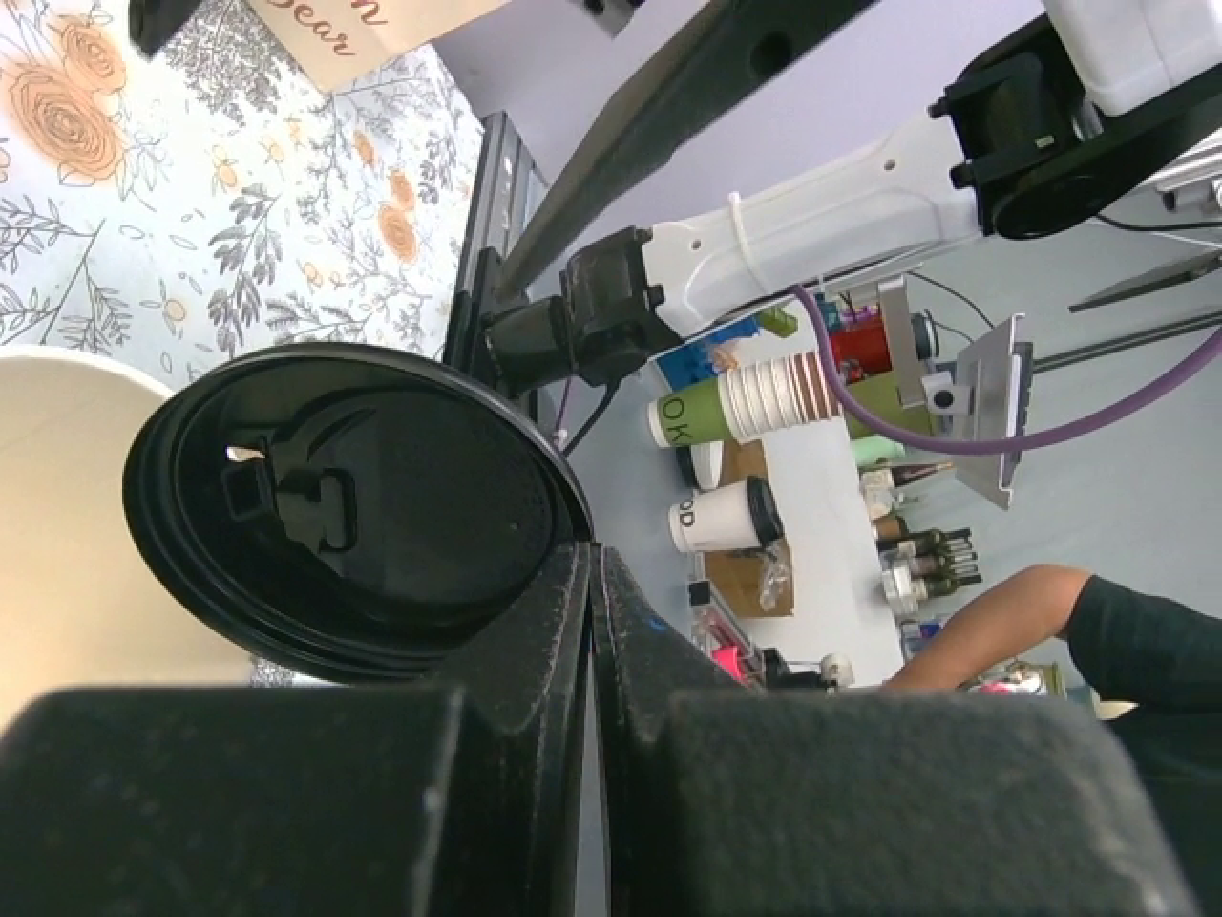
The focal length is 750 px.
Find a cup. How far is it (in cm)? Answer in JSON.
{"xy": [736, 516], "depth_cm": 88.0}
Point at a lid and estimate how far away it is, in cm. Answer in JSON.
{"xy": [346, 505], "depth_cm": 16.1}
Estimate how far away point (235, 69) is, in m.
0.38
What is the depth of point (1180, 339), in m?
2.48
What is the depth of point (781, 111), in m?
0.72
